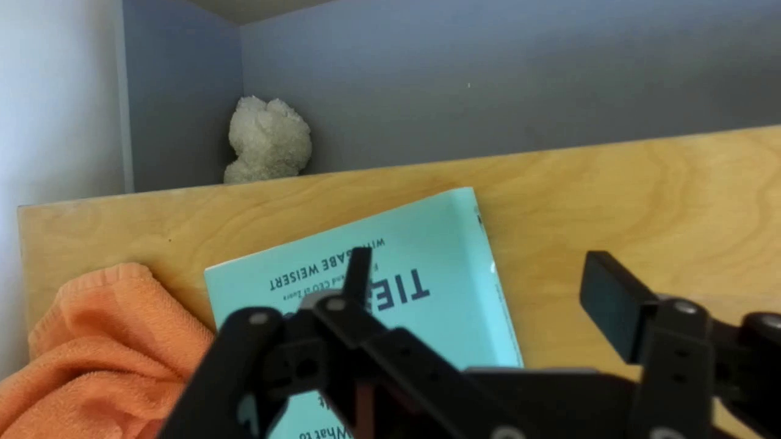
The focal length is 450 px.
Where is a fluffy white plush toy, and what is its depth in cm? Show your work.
Pixel: (269, 139)
Edges: (229, 138), (311, 147)
Size in the image = sqrt((311 - 229)**2 + (147 - 138)**2) = 82 px
True size ~ 8.9 cm
Depth = focal length * true size / size in the image = 450 * 8.9 / 82 = 48.8 cm
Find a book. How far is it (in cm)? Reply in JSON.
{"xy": [435, 294], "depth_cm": 20.2}
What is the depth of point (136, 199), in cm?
31.4
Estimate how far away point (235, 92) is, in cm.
54.5
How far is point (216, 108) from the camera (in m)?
0.52
